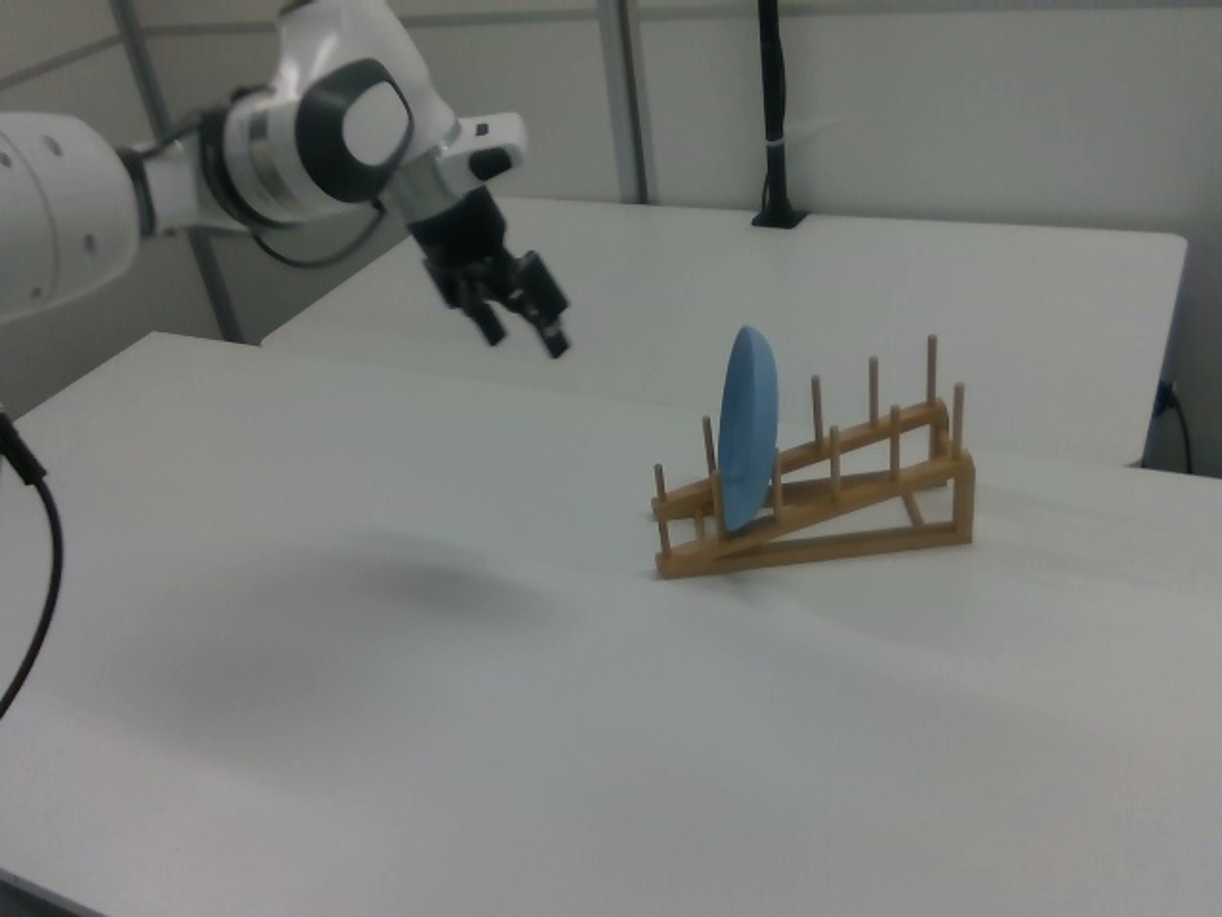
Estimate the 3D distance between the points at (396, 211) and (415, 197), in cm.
2.6
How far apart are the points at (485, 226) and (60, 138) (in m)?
0.382
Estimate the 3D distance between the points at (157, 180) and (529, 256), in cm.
29.2
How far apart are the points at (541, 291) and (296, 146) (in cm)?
24.4
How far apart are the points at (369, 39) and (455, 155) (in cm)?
10.7
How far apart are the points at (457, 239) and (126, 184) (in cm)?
32.7
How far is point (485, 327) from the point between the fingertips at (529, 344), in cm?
4.8
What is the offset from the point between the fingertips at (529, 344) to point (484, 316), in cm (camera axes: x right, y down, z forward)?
-4.3, -2.8, 1.2
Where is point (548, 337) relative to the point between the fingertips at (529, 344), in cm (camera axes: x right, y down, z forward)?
2.0, -0.2, -5.2
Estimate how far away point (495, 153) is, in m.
0.910
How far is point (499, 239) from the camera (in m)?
0.970
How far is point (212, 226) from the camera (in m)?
0.877
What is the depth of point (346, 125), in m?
0.805
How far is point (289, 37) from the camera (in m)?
0.832
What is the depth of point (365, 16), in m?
0.844
